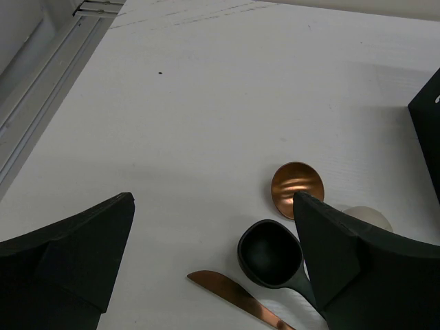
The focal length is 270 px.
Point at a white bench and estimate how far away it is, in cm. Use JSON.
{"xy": [207, 103], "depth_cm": 30.9}
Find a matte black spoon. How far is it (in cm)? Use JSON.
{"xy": [269, 252], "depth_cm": 20.5}
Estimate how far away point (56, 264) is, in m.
0.082
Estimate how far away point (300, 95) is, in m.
0.325
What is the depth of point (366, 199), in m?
0.252
